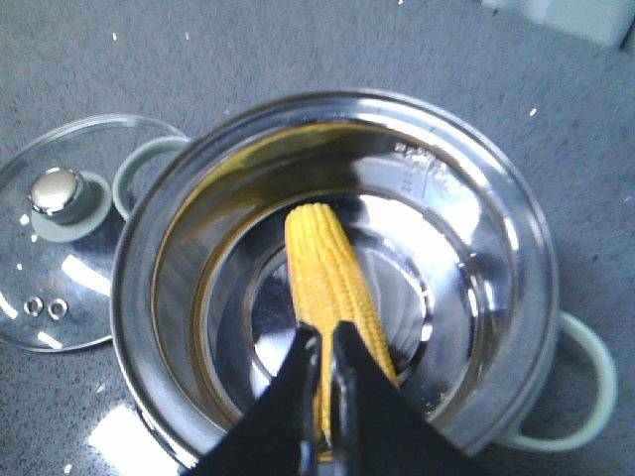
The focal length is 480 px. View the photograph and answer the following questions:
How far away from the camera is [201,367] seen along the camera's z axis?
1.028ft

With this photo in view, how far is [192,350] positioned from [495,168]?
0.217 meters

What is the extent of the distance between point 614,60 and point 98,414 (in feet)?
1.832

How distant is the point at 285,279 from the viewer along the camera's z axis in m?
0.366

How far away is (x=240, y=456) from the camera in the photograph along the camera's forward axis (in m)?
0.066

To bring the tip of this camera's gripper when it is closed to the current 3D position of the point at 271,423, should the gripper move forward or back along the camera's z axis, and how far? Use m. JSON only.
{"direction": "back", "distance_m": 0.043}

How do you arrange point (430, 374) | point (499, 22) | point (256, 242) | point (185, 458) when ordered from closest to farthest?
point (185, 458) → point (430, 374) → point (256, 242) → point (499, 22)

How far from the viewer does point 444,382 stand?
0.303 meters

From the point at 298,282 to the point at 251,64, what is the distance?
1.015 ft

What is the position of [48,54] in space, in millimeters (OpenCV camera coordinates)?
(-320, -204, 575)

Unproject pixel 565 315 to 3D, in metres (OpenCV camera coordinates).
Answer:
(0.125, 0.045, 0.252)

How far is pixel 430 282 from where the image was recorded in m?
0.341

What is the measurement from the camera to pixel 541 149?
443 millimetres

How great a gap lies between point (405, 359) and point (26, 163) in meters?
0.420

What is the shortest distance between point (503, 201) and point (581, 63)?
0.979ft

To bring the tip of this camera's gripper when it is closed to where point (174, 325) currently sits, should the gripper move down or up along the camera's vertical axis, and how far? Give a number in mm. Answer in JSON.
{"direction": "down", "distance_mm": 28}

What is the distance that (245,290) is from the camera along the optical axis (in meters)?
0.362

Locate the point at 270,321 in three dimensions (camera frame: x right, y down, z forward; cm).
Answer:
(-3.7, 6.9, 35.5)

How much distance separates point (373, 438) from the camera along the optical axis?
6.9 cm

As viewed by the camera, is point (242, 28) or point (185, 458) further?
point (242, 28)

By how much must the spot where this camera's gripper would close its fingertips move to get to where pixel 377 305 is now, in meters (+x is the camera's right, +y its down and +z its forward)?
(0.040, 0.024, 0.232)

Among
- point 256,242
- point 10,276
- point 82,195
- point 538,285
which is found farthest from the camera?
point 10,276

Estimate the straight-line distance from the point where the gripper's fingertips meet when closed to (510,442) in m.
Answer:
0.156

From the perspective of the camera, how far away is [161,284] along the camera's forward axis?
290 millimetres

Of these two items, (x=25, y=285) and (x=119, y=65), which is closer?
(x=25, y=285)

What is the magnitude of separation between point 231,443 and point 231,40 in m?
0.549

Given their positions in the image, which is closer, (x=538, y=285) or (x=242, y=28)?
(x=538, y=285)
